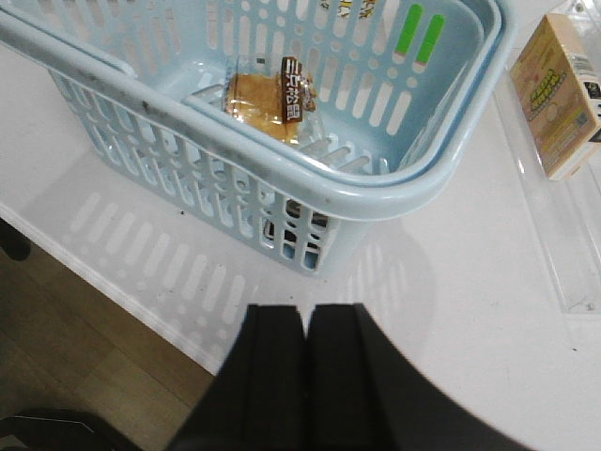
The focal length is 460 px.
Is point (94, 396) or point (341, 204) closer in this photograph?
point (341, 204)

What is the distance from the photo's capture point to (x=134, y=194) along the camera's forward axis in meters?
0.42

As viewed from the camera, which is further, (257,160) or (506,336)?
(506,336)

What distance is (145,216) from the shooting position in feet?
1.35

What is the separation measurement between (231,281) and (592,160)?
39.8cm

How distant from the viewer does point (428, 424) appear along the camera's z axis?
0.07 m

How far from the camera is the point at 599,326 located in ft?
1.32

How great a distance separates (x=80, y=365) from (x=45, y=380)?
0.07m

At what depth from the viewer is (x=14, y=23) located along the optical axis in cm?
25.9

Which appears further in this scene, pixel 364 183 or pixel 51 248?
pixel 51 248

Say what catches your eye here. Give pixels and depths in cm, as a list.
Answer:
- basket (310, 183): 22.6 cm
- tan box (559, 94): 45.9 cm

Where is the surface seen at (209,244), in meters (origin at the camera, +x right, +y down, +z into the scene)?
(-0.077, 0.026, 0.405)

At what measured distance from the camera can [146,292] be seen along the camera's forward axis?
378 millimetres

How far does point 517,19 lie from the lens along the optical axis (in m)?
0.31

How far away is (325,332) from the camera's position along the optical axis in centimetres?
10.4

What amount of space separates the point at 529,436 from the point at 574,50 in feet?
1.17

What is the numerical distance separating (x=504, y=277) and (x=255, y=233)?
22.9 cm

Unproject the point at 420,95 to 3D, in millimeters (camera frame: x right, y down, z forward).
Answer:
(106, -103, 402)
